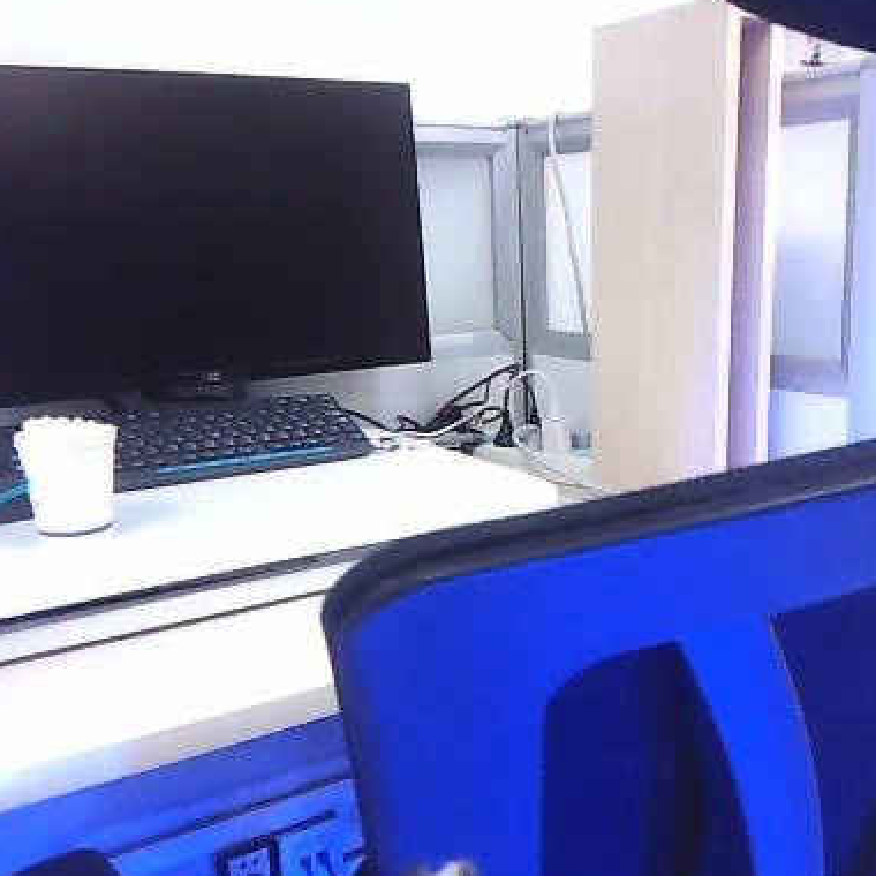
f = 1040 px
I'd like the distance from the camera to the small white cup. (in m)
Answer: The distance from the camera to the small white cup is 0.876 m.
The black monitor — depth in m?
Answer: The range from the camera to the black monitor is 1.150 m.
Give me the direct distance from the small white cup at (x=70, y=476) to the keyboard at (x=139, y=446). (in m)
Answer: The small white cup and the keyboard sit about 0.245 m from each other.
